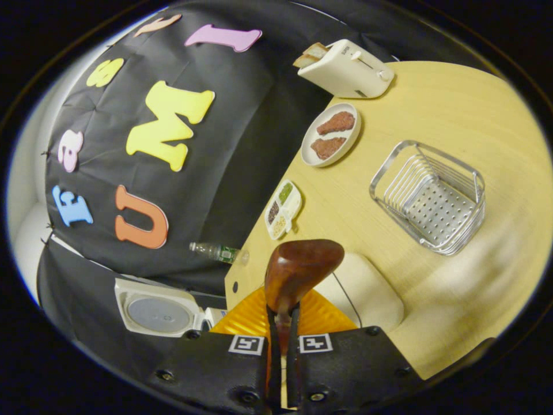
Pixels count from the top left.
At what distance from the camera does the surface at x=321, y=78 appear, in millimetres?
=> 331 mm.
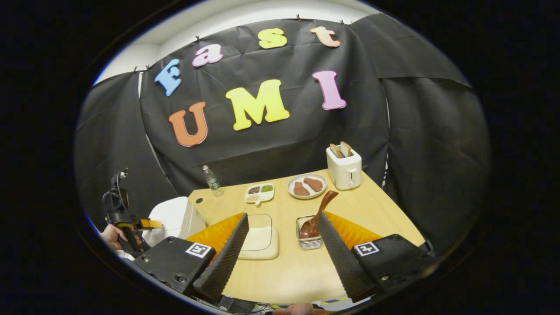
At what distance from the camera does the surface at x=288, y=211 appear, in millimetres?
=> 567 mm.
